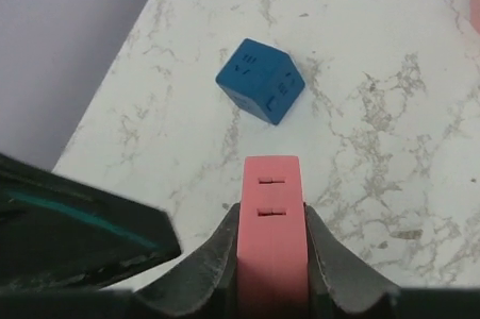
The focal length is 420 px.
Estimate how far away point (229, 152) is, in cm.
45.9
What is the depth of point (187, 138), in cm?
49.3
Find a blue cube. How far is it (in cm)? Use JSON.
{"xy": [260, 82], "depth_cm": 40.8}
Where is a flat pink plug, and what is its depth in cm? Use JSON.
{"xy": [272, 283], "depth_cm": 9.2}
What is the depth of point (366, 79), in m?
0.43
